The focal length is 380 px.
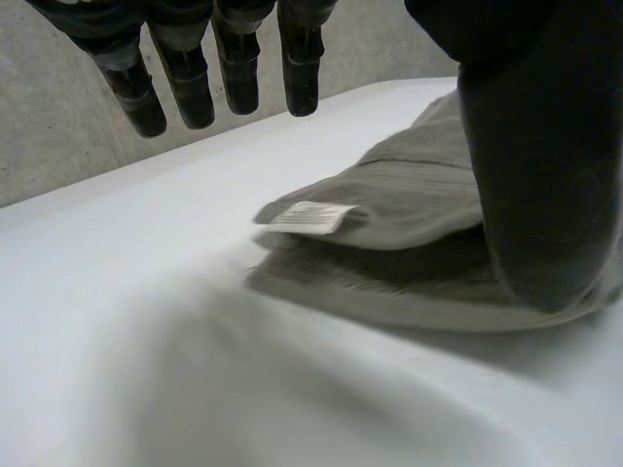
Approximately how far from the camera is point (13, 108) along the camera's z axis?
0.533 meters

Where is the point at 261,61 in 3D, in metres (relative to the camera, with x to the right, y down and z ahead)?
(-0.100, -0.342, 0.742)

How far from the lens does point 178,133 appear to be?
67.7cm

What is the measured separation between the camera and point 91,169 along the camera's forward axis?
1.991ft

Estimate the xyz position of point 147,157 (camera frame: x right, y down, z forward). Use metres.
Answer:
(-0.282, -0.136, 0.650)

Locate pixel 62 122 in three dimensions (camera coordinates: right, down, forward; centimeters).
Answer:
(-37.6, -17.3, 57.0)

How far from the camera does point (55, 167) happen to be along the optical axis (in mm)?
577

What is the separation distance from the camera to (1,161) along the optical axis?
53.7 cm

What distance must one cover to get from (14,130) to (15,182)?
0.073m

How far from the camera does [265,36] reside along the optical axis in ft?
2.409

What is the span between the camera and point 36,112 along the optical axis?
55.0 cm

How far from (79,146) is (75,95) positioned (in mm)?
75

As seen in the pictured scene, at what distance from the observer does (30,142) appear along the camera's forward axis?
0.552 m

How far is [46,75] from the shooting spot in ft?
1.796
